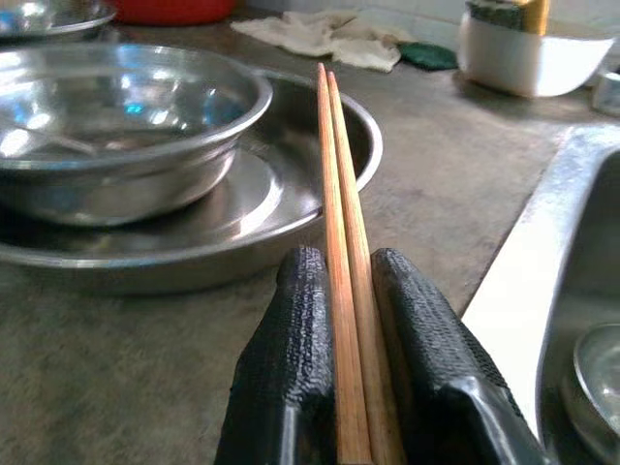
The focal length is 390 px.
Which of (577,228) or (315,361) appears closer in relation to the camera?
(315,361)

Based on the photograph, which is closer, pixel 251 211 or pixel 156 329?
pixel 156 329

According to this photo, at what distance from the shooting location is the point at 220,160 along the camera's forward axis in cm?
16.6

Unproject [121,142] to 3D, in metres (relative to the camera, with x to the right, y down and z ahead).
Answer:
(-0.103, -0.046, 0.212)

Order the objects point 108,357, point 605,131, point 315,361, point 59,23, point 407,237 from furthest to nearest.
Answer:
point 605,131
point 59,23
point 407,237
point 108,357
point 315,361

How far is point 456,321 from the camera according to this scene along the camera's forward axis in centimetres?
6.9

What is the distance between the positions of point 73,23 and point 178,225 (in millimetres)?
218

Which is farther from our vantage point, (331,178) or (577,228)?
(577,228)

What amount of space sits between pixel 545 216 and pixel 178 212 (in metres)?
0.188

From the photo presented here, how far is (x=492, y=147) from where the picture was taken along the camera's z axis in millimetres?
281

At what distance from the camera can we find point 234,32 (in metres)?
0.484

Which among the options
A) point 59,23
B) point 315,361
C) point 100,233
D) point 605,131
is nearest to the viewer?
point 315,361

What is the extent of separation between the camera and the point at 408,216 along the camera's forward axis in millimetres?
199

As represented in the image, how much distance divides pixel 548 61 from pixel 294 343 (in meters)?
0.389

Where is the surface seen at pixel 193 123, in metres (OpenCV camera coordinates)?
(-0.064, -0.057, 0.214)

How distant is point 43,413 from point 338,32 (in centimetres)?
51.0

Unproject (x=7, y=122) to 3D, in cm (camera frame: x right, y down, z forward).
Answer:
(-14.2, -4.9, 18.3)

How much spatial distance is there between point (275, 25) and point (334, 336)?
521mm

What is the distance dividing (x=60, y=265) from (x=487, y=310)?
14.2 cm

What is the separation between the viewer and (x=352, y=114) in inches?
8.18

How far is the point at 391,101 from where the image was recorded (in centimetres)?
33.8

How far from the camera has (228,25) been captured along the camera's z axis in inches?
20.04

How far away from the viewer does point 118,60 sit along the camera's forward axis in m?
0.207
